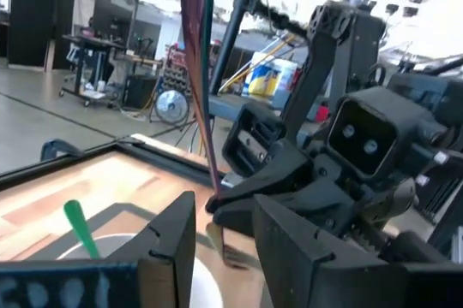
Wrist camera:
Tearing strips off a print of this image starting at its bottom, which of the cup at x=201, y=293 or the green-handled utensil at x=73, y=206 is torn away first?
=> the cup
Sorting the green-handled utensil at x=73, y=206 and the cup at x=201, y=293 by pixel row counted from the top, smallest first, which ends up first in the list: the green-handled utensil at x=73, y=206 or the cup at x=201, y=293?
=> the green-handled utensil
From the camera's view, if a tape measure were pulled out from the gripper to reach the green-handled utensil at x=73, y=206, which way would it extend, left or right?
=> left
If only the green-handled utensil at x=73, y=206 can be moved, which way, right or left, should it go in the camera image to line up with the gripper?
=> right
